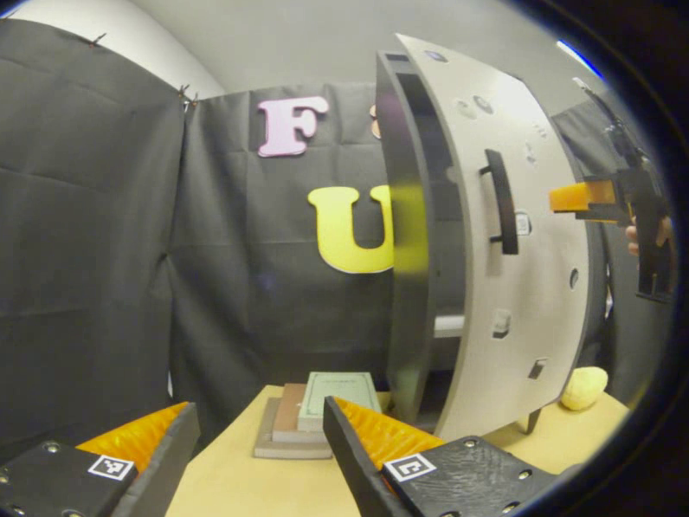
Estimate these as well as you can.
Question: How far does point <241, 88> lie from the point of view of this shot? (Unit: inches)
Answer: 95.4 inches

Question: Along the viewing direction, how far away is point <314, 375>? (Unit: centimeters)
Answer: 73.6 centimeters

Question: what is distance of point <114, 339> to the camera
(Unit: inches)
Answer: 22.0 inches

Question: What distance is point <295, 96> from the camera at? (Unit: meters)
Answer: 1.041 meters

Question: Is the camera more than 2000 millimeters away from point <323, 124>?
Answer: nope

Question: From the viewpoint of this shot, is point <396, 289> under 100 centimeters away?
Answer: yep

